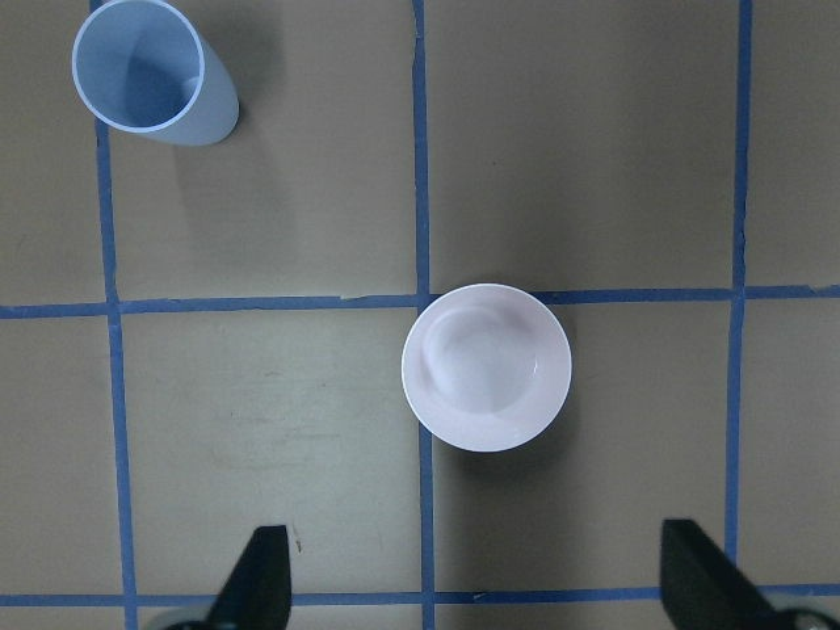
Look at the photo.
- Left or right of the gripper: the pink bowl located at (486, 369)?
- Right
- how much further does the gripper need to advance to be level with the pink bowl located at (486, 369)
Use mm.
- ~309 mm
